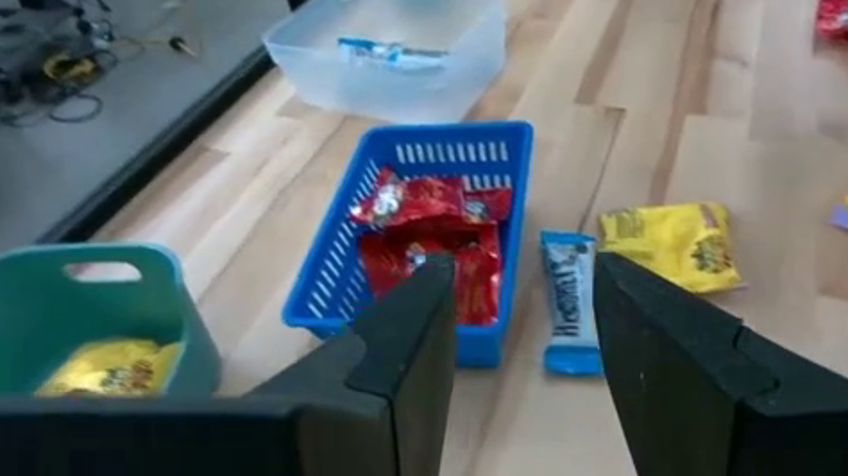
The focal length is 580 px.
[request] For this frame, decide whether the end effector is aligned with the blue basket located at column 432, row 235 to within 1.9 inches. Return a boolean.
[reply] false
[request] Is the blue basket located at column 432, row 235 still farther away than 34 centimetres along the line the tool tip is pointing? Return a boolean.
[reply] false
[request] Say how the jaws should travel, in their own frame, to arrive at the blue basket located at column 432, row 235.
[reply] 1.4 inches to the left, 3.6 inches down, 8.2 inches forward
